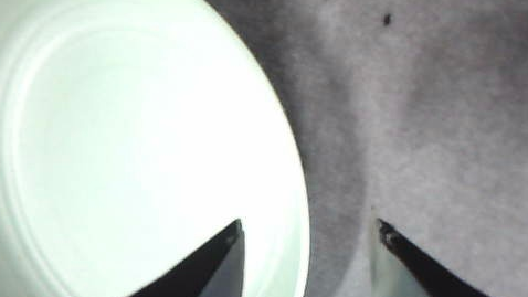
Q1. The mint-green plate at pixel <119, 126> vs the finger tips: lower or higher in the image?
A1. Higher

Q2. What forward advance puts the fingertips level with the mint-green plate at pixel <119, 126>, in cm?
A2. 9.6 centimeters

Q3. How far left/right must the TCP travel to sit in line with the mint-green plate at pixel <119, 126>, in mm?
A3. Left 81 millimeters

